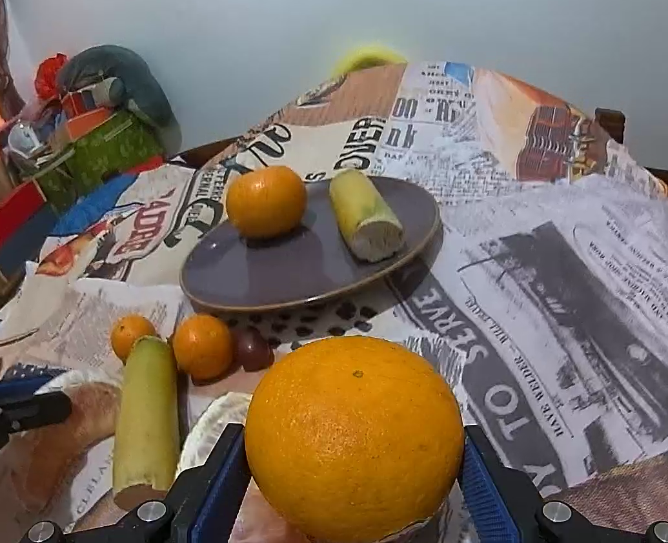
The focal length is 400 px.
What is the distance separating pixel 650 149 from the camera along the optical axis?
1182 millimetres

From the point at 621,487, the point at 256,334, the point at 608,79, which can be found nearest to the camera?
the point at 621,487

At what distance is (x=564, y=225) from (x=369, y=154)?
9.28 inches

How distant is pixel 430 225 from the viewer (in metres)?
0.251

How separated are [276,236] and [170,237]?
0.379 ft

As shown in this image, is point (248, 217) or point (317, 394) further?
point (248, 217)

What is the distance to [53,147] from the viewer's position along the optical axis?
4.281 ft

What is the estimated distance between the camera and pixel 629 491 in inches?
4.80

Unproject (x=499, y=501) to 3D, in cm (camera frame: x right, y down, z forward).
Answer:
(3.6, 4.9, 7.1)

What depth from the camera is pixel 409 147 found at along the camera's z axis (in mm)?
451

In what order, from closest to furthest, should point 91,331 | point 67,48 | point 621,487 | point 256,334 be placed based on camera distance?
point 621,487 < point 256,334 < point 91,331 < point 67,48

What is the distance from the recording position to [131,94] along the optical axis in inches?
55.78

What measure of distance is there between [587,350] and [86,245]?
0.496 m

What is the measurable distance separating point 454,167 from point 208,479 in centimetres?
36.8

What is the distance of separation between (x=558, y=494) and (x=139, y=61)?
1.824 m

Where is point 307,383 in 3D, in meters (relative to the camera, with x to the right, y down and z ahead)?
(-0.007, 0.028, 0.098)

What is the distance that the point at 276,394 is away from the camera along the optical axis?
3.93 inches

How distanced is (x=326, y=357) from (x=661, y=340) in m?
0.210

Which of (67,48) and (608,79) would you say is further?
(67,48)

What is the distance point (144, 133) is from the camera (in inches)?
61.68

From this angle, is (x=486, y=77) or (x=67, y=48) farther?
(x=67, y=48)

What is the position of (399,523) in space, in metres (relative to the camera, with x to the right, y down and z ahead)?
(0.015, 0.059, 0.081)

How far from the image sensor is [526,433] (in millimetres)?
149
